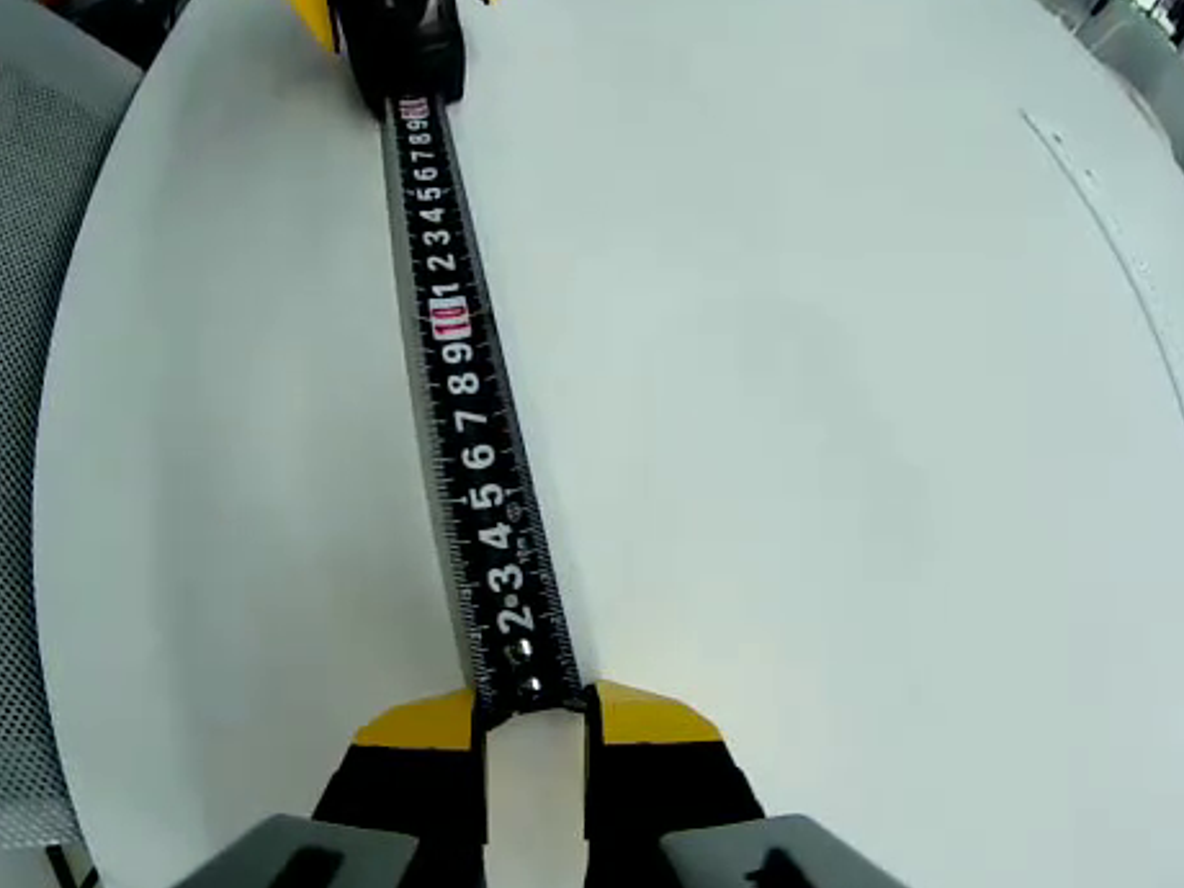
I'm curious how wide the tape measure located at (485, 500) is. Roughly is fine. 23 millimeters
